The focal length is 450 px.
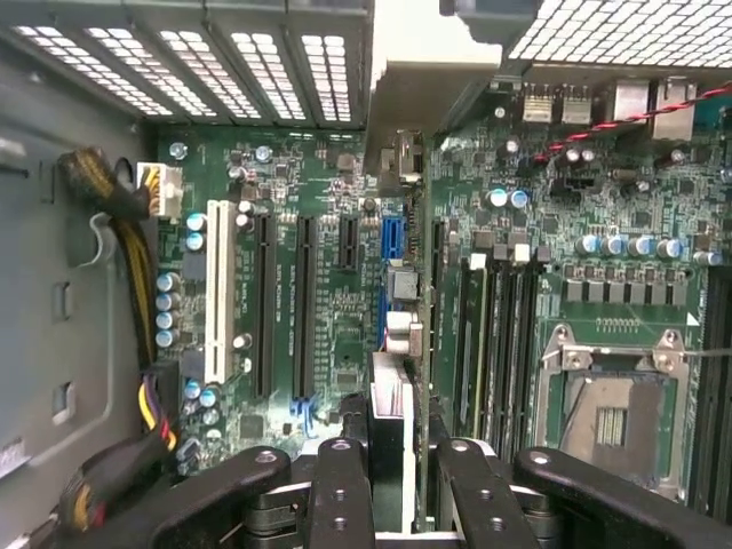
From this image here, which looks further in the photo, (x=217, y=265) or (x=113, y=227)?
(x=217, y=265)

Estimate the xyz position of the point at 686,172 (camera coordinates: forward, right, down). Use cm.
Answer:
(22.2, 16.0, -5.4)

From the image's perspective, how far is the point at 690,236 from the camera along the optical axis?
0.733ft

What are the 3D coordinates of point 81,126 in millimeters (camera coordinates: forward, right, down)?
(171, -109, -59)

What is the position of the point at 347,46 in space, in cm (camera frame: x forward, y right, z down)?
(13.2, -0.5, -6.9)

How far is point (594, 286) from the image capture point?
0.715ft

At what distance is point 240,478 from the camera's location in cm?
9.2

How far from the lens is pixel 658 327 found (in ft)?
0.741

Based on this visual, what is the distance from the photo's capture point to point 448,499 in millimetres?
90

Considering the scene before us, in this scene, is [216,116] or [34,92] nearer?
[34,92]

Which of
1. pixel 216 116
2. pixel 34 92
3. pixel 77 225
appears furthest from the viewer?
pixel 216 116

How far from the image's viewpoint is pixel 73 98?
16.5cm

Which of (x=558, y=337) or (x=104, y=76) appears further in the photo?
(x=558, y=337)

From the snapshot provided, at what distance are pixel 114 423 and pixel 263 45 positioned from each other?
0.569 ft

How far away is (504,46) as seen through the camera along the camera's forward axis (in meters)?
0.127

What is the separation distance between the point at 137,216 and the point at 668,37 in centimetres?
20.6

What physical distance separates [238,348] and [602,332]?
18.3 centimetres

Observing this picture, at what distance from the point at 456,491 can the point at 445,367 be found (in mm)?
141

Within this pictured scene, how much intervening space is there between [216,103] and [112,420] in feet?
0.482

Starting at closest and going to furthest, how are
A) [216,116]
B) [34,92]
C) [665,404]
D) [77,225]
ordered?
[34,92] < [77,225] < [216,116] < [665,404]

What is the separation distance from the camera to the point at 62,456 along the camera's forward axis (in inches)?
6.60

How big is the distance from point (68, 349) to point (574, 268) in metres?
0.227

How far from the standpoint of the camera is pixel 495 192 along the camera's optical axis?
21.3cm
